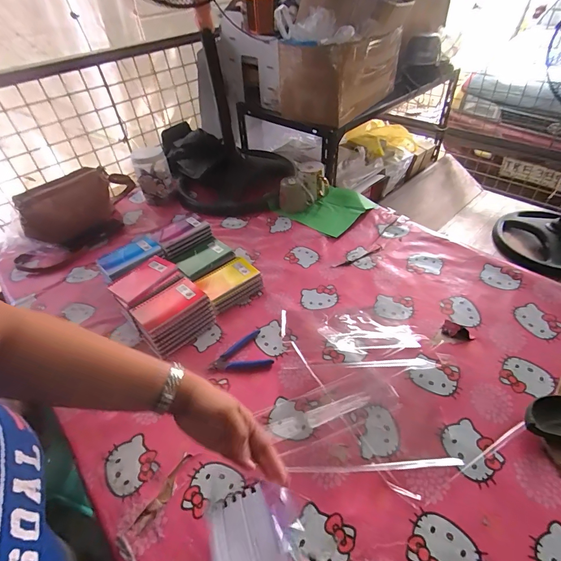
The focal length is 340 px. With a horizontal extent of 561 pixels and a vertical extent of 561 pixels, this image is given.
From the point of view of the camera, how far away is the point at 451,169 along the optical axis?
1621 mm

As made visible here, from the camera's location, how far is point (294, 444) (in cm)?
53.8

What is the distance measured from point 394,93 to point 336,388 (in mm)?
1142

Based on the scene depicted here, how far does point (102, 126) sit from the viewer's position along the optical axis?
105.2 centimetres

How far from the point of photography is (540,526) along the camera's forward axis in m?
0.443

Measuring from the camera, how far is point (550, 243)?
1225mm

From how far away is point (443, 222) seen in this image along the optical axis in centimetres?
147.4

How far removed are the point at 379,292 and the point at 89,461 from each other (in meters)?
0.618

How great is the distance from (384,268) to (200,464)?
1.832 feet

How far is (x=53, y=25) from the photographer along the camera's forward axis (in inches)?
60.25

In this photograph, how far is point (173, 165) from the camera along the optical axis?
1121 mm

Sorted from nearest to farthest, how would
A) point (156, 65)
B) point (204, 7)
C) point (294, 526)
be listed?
point (294, 526)
point (204, 7)
point (156, 65)

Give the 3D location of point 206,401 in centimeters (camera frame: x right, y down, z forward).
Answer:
(-8.8, 14.4, 41.3)

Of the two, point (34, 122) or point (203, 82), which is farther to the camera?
point (203, 82)

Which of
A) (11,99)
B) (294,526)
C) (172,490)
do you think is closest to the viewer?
(294,526)

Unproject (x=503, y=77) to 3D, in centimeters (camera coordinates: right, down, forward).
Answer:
(112.3, -102.2, 170.1)

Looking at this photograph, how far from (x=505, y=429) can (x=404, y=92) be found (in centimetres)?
118.0

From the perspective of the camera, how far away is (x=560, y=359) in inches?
23.65

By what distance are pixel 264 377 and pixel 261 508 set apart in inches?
10.31

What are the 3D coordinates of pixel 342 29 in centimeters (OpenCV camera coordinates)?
(16.0, -64.4, 86.7)

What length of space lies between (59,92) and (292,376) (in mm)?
986

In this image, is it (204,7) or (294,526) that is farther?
(204,7)

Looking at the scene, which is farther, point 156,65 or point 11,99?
point 156,65
